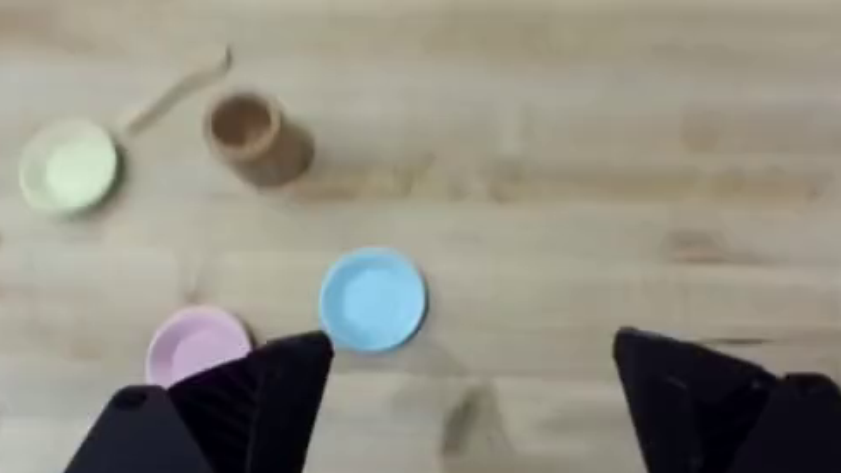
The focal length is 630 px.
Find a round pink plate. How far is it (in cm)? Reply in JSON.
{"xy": [198, 344], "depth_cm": 46.8}
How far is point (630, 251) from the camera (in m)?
0.470
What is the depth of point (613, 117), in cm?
49.6
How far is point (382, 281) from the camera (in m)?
0.470
